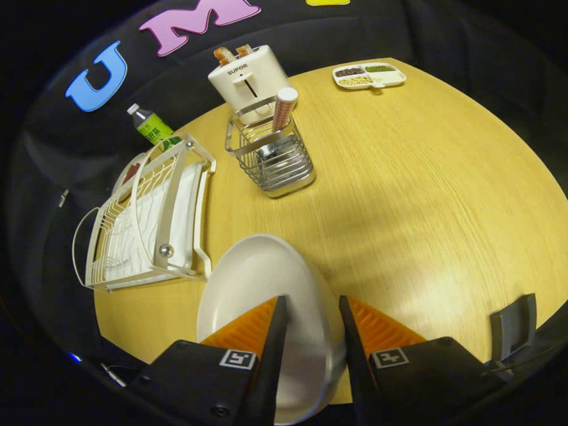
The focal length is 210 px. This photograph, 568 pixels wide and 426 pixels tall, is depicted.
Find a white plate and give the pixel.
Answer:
(258, 285)

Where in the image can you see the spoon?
(285, 105)

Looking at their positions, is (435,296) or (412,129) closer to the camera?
(435,296)

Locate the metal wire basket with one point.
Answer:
(275, 157)

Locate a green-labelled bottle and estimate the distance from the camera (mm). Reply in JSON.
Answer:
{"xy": [151, 125], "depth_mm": 389}

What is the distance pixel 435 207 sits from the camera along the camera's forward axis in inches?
6.96

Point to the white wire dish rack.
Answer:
(144, 215)

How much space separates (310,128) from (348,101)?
4.22 inches

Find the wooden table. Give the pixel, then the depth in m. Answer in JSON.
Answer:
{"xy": [445, 189], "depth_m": 0.180}

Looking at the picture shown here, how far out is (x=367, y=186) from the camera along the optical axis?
22.5cm

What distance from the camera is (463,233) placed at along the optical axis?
0.493 ft

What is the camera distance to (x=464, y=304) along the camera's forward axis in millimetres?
118

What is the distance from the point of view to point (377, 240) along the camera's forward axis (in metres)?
0.19

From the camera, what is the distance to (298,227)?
0.23m

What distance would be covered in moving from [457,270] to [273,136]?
9.06 inches

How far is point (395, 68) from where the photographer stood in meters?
0.31

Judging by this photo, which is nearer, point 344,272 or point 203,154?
point 344,272

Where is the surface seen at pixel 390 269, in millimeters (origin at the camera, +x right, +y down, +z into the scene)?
(97, 61, 169)

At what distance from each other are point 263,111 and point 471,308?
0.45m

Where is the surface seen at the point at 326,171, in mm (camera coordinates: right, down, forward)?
(54, -62, 260)

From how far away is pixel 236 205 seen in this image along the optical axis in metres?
0.30

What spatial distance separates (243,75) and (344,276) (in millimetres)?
381

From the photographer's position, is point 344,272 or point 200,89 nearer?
point 344,272
